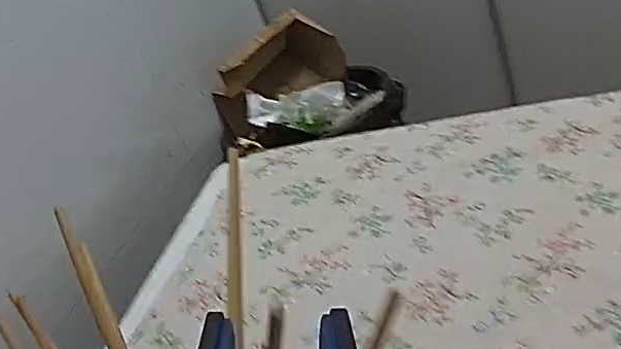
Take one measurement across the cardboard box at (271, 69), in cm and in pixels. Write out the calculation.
Physical size ≈ 20.7 cm
Endpoints: (216, 103), (332, 34)
Apparent size = √((332 − 216)² + (103 − 34)²) = 135 px
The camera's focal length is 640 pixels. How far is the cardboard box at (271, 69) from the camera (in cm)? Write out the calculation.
Depth = focal length × physical size / apparent size = 640 × 20.7 / 135 = 98.1 cm
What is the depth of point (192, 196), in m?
0.893
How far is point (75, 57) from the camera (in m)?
0.718
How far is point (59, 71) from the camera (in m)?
0.691
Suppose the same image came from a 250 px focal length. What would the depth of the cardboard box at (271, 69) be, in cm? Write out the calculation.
Depth = focal length × physical size / apparent size = 250 × 20.7 / 135 = 38.3 cm
